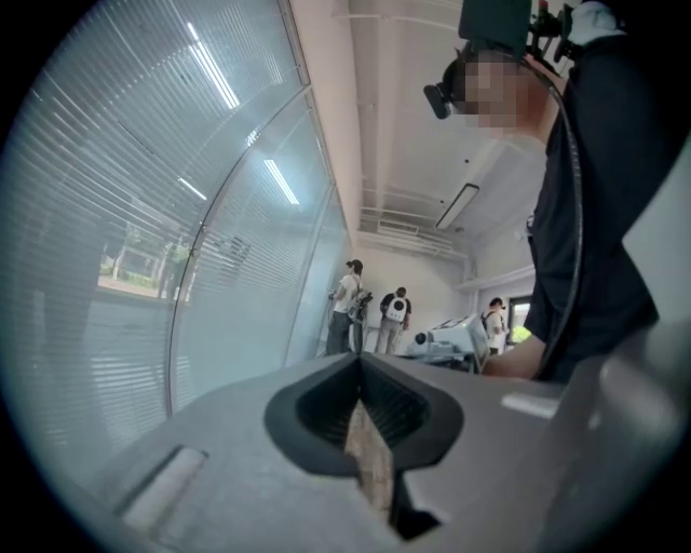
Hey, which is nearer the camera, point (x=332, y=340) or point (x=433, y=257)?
point (x=332, y=340)

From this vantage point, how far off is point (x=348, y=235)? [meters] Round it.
around 3.1 metres

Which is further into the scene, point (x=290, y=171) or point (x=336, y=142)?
point (x=336, y=142)

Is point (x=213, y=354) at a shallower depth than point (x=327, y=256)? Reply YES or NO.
YES

